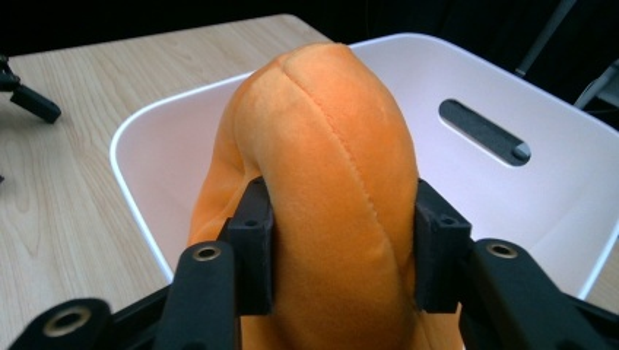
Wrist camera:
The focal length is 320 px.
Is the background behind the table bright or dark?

Mostly dark

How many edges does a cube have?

Twelve edges

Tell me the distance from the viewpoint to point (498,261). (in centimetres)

6.4 cm.

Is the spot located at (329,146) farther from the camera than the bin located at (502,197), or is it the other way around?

The bin.

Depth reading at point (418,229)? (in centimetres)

7.8 cm.

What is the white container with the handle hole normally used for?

It is normally used for storing or carrying things.

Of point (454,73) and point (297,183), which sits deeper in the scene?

Point (454,73).

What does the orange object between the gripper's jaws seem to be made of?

Soft, plush fabric

